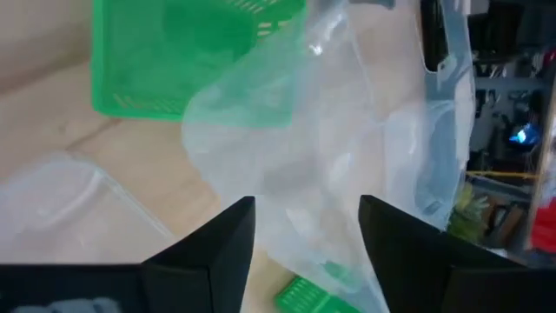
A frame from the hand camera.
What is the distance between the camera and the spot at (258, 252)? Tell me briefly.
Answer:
About 33.3 centimeters.
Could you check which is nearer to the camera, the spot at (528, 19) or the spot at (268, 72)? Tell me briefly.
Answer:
The spot at (268, 72) is nearer the lens.
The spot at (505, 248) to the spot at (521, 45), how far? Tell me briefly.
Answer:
I get 336.1 centimeters.
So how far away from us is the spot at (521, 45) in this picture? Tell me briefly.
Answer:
The spot at (521, 45) sits about 37.6 centimeters away.
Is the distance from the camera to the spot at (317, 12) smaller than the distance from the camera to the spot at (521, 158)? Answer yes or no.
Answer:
Yes
